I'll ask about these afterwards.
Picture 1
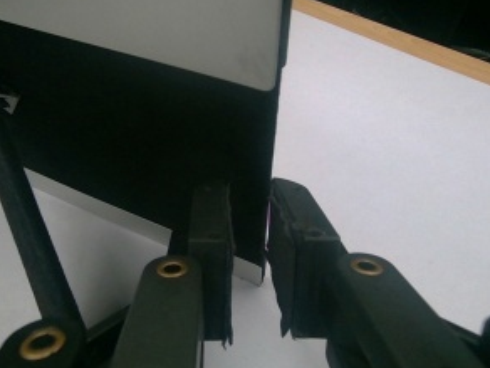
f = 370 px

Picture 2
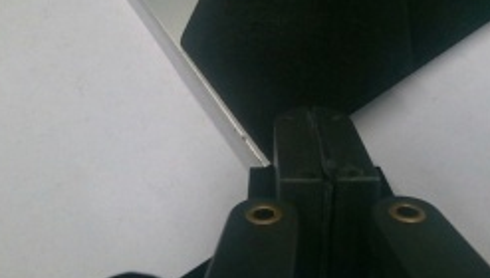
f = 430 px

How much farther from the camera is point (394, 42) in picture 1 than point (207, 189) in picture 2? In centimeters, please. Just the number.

29.1

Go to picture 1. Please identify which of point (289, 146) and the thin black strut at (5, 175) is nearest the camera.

thin black strut at (5, 175)

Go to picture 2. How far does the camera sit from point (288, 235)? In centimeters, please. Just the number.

6.6

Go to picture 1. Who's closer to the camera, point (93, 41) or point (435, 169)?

point (93, 41)

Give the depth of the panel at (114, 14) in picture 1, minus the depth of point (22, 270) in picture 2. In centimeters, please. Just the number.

-3.8

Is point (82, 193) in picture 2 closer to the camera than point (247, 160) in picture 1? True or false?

false

